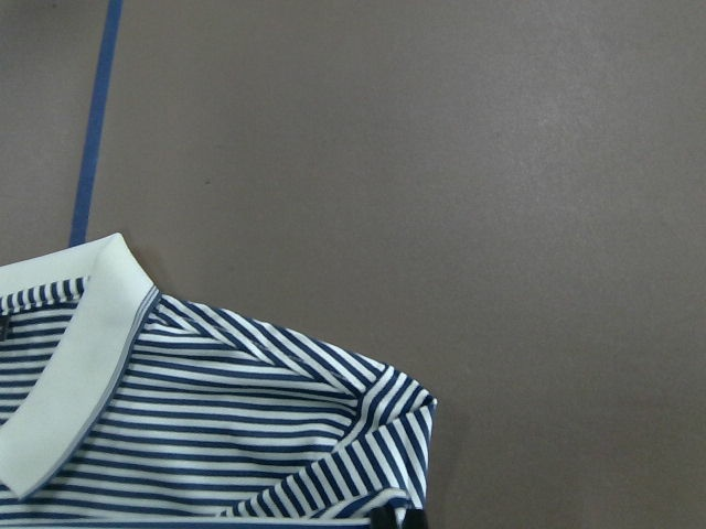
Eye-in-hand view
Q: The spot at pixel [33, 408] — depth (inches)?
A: 9.8 in
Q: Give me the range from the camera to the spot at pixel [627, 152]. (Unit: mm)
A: 237 mm
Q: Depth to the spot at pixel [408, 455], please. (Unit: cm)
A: 21.0 cm
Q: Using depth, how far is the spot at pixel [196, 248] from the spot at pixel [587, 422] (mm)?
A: 199 mm
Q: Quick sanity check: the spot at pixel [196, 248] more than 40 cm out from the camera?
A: nope
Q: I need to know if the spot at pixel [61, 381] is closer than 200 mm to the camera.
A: nope
